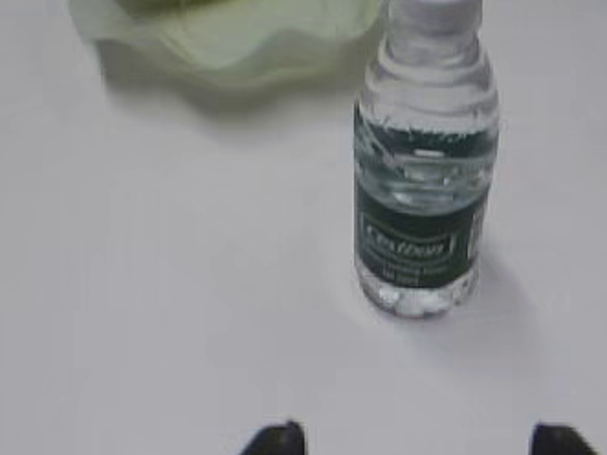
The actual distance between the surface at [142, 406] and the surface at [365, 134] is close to 15.6 centimetres.
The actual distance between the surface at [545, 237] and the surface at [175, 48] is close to 21.4 centimetres.
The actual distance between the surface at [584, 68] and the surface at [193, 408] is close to 29.7 centimetres.
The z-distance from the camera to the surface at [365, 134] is 34.7 centimetres.
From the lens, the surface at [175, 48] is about 48.0 centimetres away.
